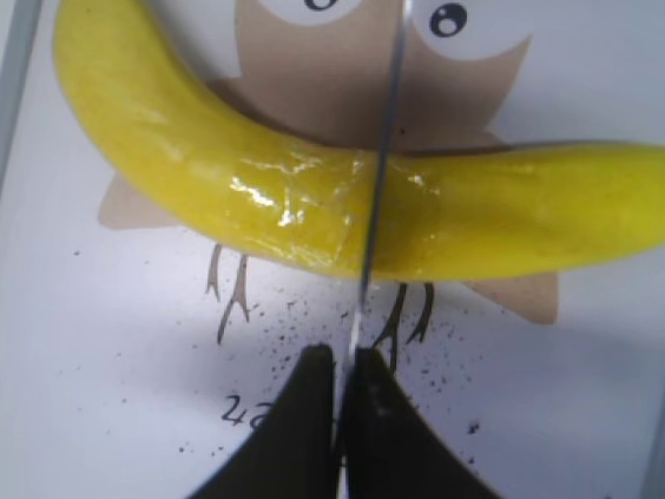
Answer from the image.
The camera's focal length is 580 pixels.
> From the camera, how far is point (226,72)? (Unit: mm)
165 millimeters
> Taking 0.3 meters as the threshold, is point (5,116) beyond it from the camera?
no
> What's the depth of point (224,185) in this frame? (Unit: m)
0.136 meters
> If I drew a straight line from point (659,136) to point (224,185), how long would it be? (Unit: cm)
12.6 centimeters
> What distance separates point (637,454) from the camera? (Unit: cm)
17.2 centimeters
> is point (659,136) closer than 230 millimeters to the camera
yes
